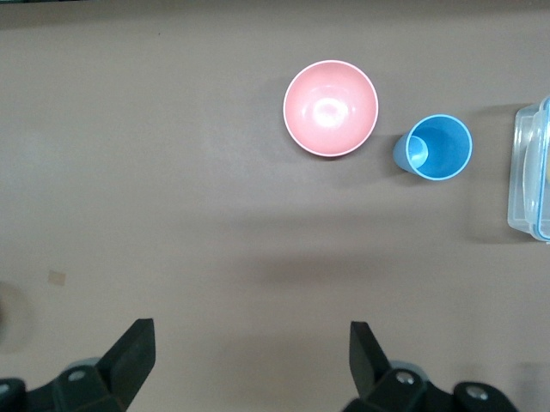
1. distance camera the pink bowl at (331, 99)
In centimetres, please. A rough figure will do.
Approximately 50 centimetres.
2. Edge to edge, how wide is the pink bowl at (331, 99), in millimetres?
Approximately 133 millimetres.
